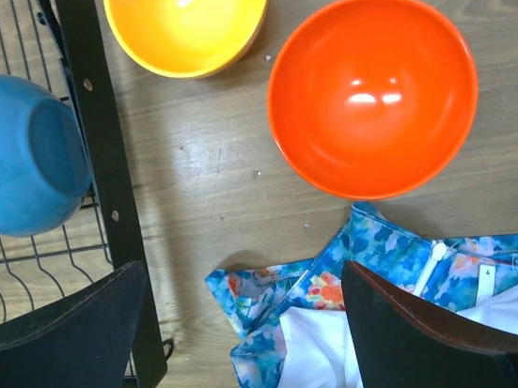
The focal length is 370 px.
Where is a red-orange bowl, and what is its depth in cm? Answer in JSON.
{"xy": [371, 92], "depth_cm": 24.4}
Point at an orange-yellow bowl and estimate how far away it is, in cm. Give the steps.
Pixel: (183, 28)
Edge pixels: (115, 36), (256, 36)
Span in the image = 256 - 115 = 141 px
Actual span ≈ 9.6 cm
Depth = focal length × actual span / span in the image = 370 × 9.6 / 141 = 25.2 cm
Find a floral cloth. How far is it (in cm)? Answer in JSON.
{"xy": [395, 247], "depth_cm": 24.6}
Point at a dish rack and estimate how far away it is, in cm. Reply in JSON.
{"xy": [102, 183], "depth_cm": 26.2}
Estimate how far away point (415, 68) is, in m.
0.23
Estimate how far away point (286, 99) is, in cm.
22.5
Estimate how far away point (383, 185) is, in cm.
21.4
